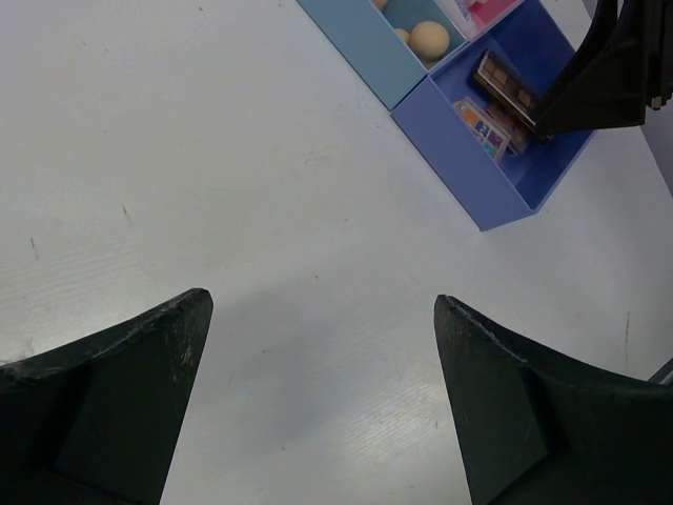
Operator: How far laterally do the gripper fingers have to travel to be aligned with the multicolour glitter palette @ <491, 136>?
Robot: right: 17.5 centimeters
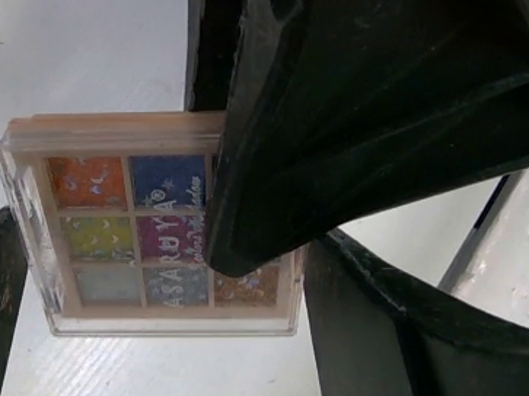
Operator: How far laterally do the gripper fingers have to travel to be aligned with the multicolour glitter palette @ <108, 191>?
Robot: left: 1.3 centimeters
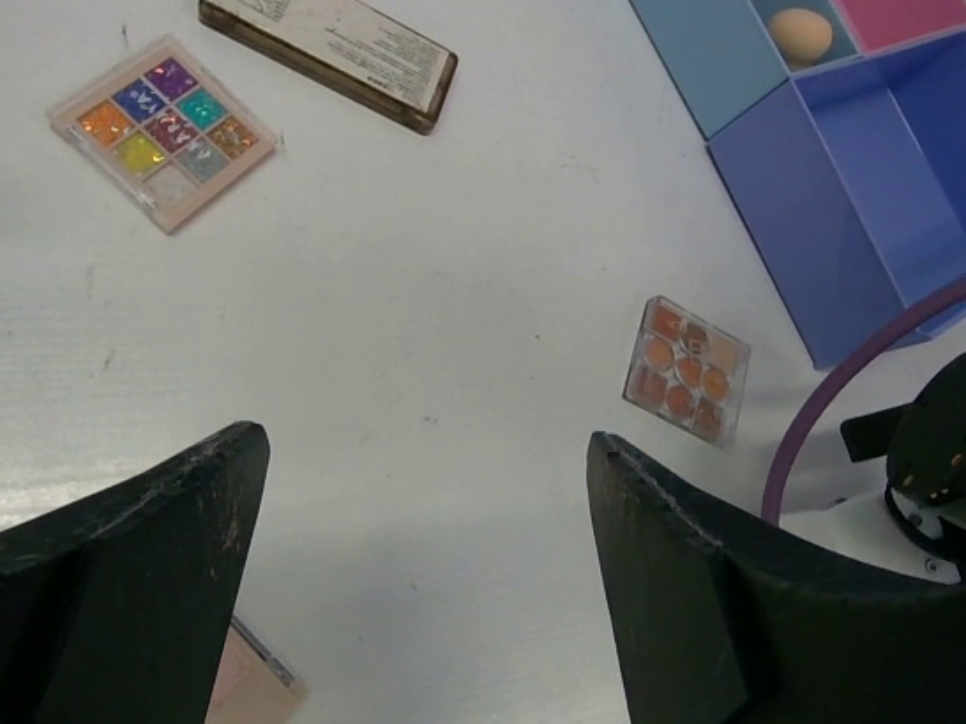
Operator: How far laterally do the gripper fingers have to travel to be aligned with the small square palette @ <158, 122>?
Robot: left: 13.0 centimeters
